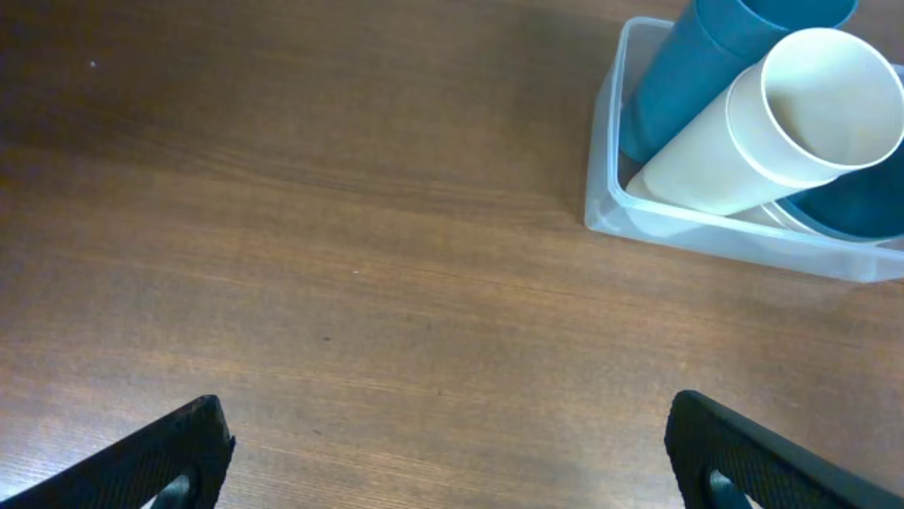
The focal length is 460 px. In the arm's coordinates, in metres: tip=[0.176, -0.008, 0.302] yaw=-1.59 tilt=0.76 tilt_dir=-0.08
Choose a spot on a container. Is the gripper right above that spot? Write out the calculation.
Container: at (619, 214)
Spot straight below the gripper: (427, 403)
Error right in the image ≈ 0.159 m
Error up in the image ≈ 0.156 m
Image right, in the arm's axes = (cos(yaw), sin(yaw)) = (cos(-1.59), sin(-1.59)) = (-0.019, -1.000)
Image up, in the arm's axes = (-sin(yaw), cos(yaw)) = (1.000, -0.019)
Move = error right × image right + error up × image up = 0.159 × (-0.019, -1.000) + 0.156 × (1.000, -0.019) = (0.153, -0.162) m
Target = tip + move = (0.176, -0.008) + (0.153, -0.162) = (0.329, -0.170) m
Length of the move = √(0.153² + (-0.162)²) = 0.223 m
Lined up (within 0.02 m)? 0.223 ≥ 0.02, so no
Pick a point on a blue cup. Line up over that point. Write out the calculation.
Blue cup: at (726, 33)
Spot straight below the gripper: (427, 403)
Error right in the image ≈ 0.188 m
Error up in the image ≈ 0.237 m
Image right, in the arm's axes = (cos(yaw), sin(yaw)) = (cos(-1.59), sin(-1.59)) = (-0.019, -1.000)
Image up, in the arm's axes = (-sin(yaw), cos(yaw)) = (1.000, -0.019)
Move = error right × image right + error up × image up = 0.188 × (-0.019, -1.000) + 0.237 × (1.000, -0.019) = (0.233, -0.193) m
Target = tip + move = (0.176, -0.008) + (0.233, -0.193) = (0.409, -0.201) m
Length of the move = √(0.233² + (-0.193)²) = 0.303 m
Lined up already (within 0.02 m)? 0.303 ≥ 0.02, so no
